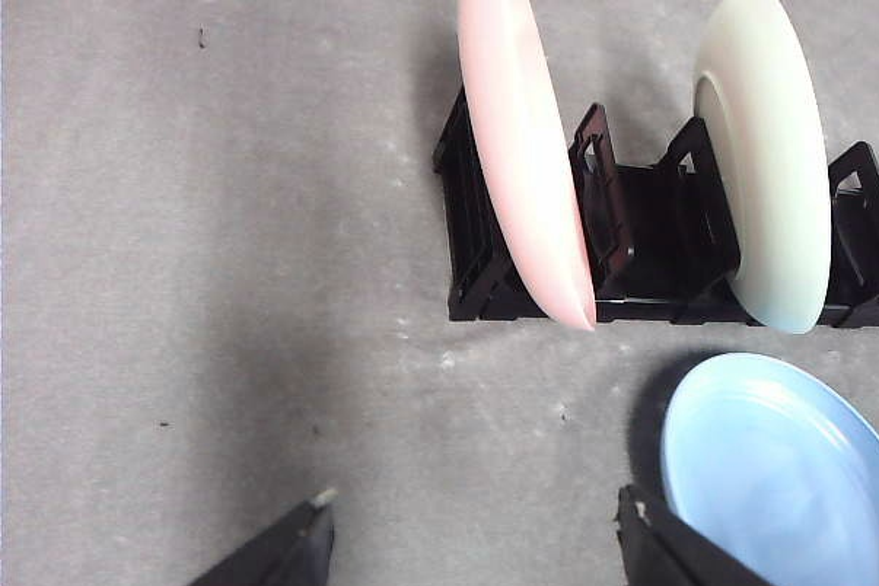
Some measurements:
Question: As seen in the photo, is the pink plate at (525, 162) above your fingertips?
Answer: Yes.

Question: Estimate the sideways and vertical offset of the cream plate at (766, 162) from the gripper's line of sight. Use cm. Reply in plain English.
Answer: Approximately 13.6 cm to the right and 4.4 cm up.

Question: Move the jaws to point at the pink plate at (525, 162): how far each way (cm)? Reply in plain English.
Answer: 2.0 cm to the right and 4.7 cm up in the tool frame.

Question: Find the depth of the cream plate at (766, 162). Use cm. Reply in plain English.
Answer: 31.6 cm, roughly.

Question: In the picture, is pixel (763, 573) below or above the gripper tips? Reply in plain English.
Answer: In the picture, pixel (763, 573) is below the gripper tips.

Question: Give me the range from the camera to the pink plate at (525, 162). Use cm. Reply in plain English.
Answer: Somewhere near 28.8 cm.

